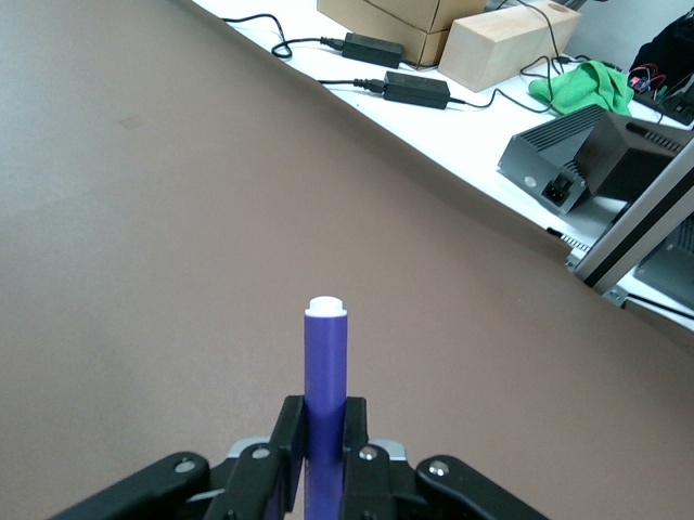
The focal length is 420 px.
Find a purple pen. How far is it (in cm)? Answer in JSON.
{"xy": [323, 316], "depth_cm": 14.8}
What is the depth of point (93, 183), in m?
0.435
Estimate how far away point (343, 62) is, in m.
0.726
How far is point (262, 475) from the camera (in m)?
0.108
